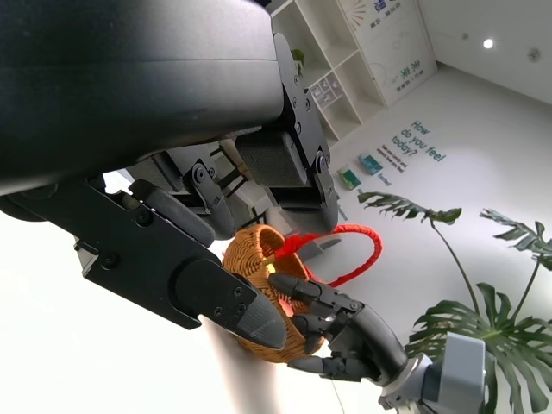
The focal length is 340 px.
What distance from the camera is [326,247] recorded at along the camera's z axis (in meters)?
3.285

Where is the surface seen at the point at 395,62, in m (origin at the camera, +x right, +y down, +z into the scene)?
(1.295, -1.630, 3.830)

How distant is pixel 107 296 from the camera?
277 mm

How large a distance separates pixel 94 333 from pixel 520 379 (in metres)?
1.672

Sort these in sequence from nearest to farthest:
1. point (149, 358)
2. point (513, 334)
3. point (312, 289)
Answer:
point (149, 358), point (312, 289), point (513, 334)

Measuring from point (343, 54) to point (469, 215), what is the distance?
219.0 cm

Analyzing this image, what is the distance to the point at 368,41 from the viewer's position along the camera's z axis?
3633 millimetres

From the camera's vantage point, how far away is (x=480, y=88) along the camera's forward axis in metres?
3.449

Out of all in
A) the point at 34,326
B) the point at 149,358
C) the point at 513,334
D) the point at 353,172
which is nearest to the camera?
the point at 34,326

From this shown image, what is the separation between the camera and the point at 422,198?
3138mm

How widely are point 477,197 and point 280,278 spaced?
2.951 m

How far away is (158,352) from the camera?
287 millimetres

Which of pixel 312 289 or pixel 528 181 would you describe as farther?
pixel 528 181

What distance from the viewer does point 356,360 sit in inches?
14.22

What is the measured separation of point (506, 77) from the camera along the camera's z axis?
3.143 meters

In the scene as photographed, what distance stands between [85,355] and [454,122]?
12.485ft

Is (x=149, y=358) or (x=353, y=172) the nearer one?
(x=149, y=358)

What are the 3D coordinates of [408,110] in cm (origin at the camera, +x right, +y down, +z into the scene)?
(144.7, -108.9, 385.4)

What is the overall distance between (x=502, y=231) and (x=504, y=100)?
55.77 inches

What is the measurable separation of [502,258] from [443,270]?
1.351ft

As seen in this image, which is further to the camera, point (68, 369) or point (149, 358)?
point (149, 358)

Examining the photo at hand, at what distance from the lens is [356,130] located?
415.8cm

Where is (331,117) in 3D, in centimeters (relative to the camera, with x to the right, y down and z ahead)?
(64.1, -112.2, 429.3)
